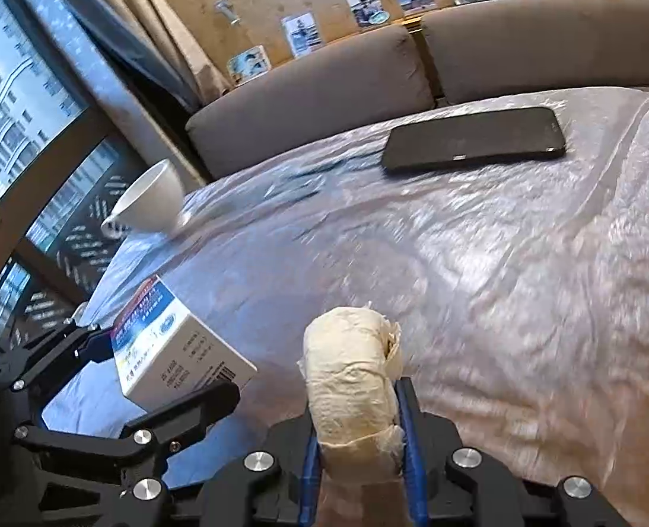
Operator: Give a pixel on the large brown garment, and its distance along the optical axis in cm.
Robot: No large brown garment in view, so I can't say.
Operator: What is the depth value of the grey sofa located at (439, 60)? Round it.
Robot: The depth is 104 cm.
